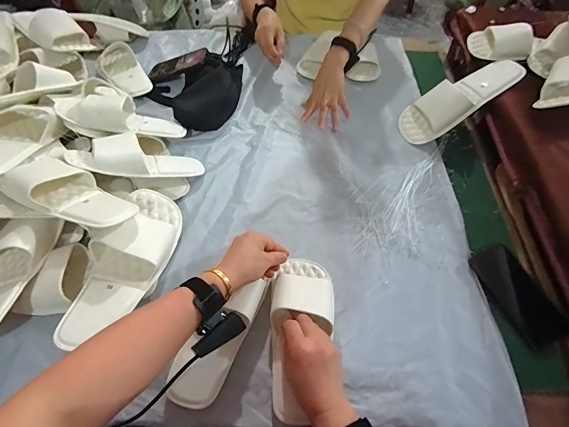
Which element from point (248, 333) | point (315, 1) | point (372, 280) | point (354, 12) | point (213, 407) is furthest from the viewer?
point (315, 1)

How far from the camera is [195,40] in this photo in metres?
0.966

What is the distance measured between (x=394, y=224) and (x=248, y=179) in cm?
29.1

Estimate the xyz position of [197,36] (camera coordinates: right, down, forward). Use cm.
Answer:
(-25.1, -50.8, 97.0)

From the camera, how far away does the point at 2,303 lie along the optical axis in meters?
0.475

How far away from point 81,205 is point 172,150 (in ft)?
0.763

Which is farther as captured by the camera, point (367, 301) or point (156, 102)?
point (156, 102)

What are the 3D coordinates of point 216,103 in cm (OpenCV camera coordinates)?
(-14.8, -23.8, 72.8)

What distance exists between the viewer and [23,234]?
50.2cm

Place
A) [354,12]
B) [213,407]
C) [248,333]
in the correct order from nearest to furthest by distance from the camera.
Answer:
[213,407] < [248,333] < [354,12]

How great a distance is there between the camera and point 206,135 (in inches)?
29.13

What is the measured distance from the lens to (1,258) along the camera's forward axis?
0.547 m

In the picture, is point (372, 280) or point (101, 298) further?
point (372, 280)

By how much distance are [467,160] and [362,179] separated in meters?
0.238

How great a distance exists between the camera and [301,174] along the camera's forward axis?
677 mm

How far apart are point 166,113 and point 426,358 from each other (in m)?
0.711

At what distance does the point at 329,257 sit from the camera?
585 millimetres

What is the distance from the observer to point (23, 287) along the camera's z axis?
49.7cm

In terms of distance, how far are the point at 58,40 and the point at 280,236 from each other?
67.5cm

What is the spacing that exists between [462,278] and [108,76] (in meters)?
0.895

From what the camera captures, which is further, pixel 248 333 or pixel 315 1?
pixel 315 1

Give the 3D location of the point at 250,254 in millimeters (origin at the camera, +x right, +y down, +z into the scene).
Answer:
(-47, 58, 473)

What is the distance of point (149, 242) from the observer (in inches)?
21.19
